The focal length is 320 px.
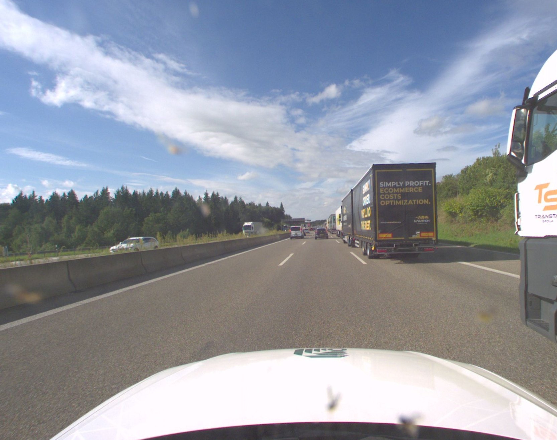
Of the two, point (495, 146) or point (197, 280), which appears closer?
point (495, 146)

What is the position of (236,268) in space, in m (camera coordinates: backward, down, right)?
(-13.20, 1.93, -1.60)

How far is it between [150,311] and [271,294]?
253cm

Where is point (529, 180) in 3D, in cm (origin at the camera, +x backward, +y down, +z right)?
(-352, -46, 298)

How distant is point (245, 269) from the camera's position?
12858mm

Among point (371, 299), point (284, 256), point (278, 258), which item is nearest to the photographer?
point (371, 299)

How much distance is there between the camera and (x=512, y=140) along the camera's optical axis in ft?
11.3

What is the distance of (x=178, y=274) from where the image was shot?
39.7 feet

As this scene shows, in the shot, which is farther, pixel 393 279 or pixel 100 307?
pixel 393 279

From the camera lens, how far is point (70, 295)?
8776mm

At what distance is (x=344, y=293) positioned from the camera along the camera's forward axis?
7264 mm

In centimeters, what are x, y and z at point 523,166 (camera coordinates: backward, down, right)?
(-350, -61, 288)

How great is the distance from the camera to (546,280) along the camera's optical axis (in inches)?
129

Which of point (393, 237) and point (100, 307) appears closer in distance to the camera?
point (100, 307)

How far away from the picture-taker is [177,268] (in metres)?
14.1

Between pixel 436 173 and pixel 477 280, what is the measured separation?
5.48 metres

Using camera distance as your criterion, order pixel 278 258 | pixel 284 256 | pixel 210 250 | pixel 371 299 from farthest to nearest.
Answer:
pixel 210 250 → pixel 284 256 → pixel 278 258 → pixel 371 299

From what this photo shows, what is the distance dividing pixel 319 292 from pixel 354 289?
37.2 inches

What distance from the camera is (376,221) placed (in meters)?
12.6

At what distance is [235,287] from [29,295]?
4492 mm

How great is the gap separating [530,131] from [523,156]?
0.95 feet

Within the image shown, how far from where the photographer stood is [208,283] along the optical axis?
971 centimetres

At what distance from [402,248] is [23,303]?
38.5ft
